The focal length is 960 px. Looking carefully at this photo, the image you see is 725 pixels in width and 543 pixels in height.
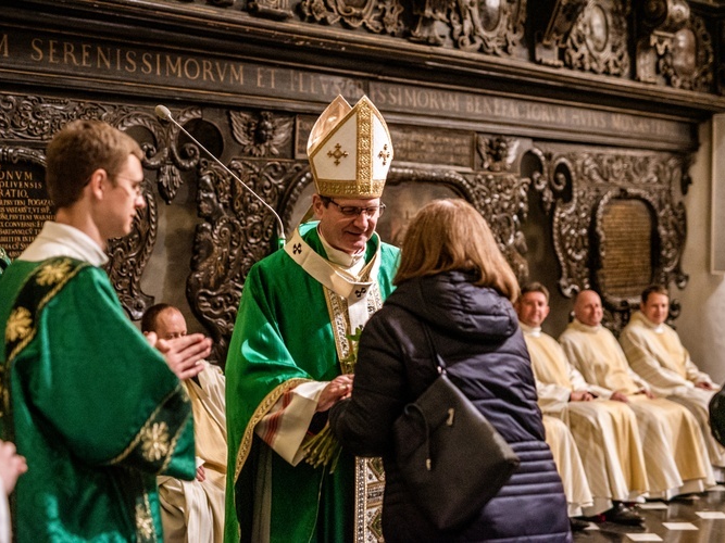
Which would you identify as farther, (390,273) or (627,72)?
(627,72)

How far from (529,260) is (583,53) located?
1.91 m

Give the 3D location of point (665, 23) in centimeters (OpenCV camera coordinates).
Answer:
(281, -230, 892)

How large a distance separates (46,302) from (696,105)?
8586 millimetres

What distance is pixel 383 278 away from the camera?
13.2 feet

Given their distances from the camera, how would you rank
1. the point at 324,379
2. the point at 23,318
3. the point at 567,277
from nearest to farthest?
1. the point at 23,318
2. the point at 324,379
3. the point at 567,277

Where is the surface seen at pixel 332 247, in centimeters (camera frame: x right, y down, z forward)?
(-12, -10, 389)

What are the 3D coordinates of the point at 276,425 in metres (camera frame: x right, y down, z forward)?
(-0.31, 0.55, 3.45)

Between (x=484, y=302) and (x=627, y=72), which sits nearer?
(x=484, y=302)

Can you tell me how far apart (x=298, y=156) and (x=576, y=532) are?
3260 mm

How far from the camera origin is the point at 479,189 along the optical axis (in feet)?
25.7

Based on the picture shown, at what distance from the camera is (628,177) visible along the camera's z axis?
934 cm

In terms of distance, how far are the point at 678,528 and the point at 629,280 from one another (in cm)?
317

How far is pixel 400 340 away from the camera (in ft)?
8.84

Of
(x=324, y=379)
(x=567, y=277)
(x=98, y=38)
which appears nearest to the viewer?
(x=324, y=379)

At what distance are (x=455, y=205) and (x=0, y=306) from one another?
130 cm

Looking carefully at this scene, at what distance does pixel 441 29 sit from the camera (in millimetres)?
7525

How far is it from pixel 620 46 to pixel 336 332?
6.31 metres

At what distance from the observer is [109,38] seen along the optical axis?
18.6 feet

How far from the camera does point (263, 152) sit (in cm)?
643

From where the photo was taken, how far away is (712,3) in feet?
32.0

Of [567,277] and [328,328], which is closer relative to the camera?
[328,328]

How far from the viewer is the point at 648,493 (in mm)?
7511
